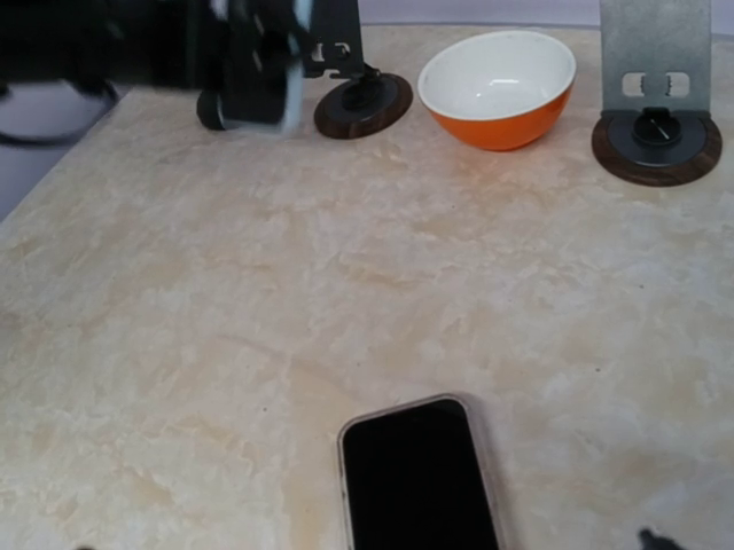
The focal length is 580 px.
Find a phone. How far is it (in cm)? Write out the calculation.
Position in the image: (414, 489)
Edge pixels: (343, 490), (481, 471)
Size in the image = sqrt((481 - 343)^2 + (490 - 471)^2) = 139 px
True size ≈ 7.2 cm
Depth = focal length * true size / size in the image = 580 * 7.2 / 139 = 30.0 cm
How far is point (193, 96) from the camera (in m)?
0.660
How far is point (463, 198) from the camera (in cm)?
41.6
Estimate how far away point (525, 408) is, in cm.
30.3
